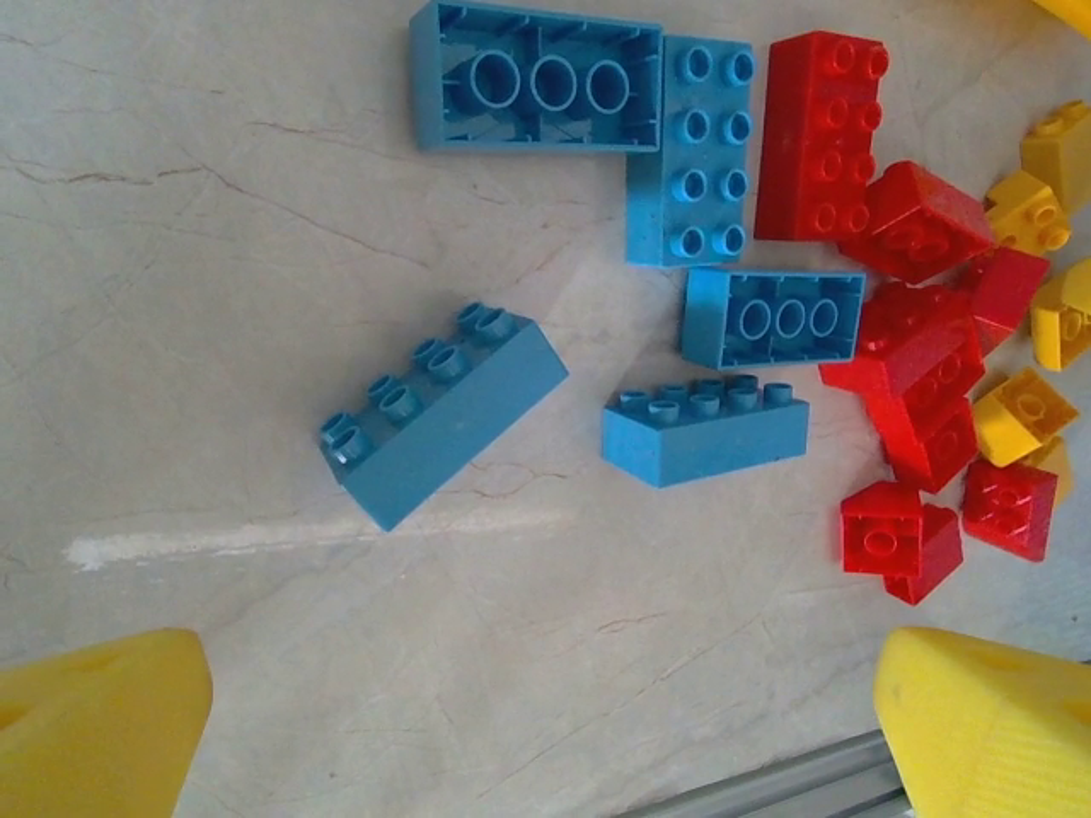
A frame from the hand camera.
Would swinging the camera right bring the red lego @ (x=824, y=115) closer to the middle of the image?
Yes
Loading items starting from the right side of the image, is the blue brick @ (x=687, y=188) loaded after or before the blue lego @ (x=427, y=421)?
Before
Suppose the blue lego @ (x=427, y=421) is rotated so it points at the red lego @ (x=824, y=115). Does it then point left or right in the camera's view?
Right
